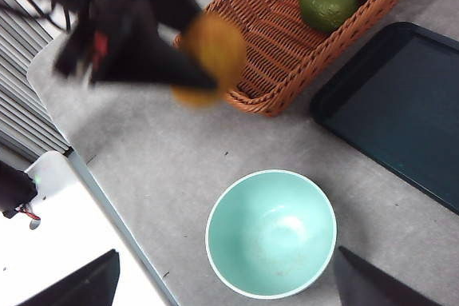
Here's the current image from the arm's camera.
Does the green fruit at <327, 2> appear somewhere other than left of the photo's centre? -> yes
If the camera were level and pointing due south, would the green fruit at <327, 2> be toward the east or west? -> west
